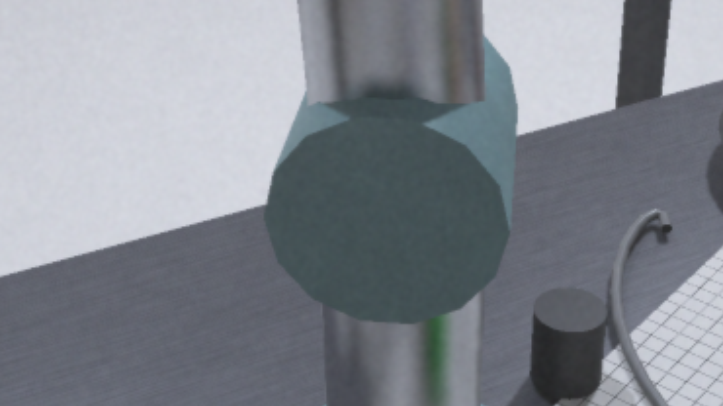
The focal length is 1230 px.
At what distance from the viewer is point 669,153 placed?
0.708 metres

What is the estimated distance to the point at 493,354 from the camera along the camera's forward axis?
1.834 ft

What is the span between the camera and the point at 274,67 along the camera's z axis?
2.292 m

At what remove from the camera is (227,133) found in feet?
6.816

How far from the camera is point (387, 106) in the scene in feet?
1.113
